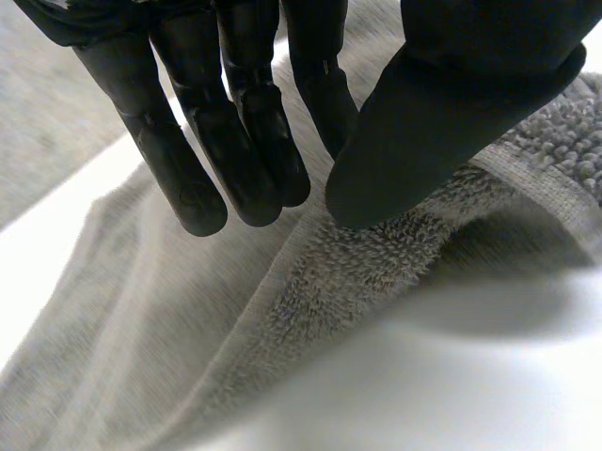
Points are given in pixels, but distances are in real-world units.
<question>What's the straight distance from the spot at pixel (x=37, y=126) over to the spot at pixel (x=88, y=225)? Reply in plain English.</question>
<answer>The distance of the spot at pixel (x=37, y=126) from the spot at pixel (x=88, y=225) is about 53.4 centimetres.</answer>
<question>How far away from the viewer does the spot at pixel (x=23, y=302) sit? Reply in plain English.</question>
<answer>The spot at pixel (x=23, y=302) appears at a camera distance of 30.5 centimetres.</answer>
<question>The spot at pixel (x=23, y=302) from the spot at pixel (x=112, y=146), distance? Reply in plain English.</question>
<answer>The distance separating the spot at pixel (x=23, y=302) and the spot at pixel (x=112, y=146) is roughly 53.9 centimetres.</answer>
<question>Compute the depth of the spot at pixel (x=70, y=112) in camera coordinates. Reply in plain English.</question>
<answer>The camera's distance to the spot at pixel (x=70, y=112) comes out to 71.2 centimetres.</answer>
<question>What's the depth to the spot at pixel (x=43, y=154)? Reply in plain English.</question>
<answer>The estimated depth of the spot at pixel (x=43, y=154) from the camera is 67.0 centimetres.</answer>
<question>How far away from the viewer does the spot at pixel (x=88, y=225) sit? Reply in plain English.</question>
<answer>The range from the camera to the spot at pixel (x=88, y=225) is 27.7 centimetres.</answer>
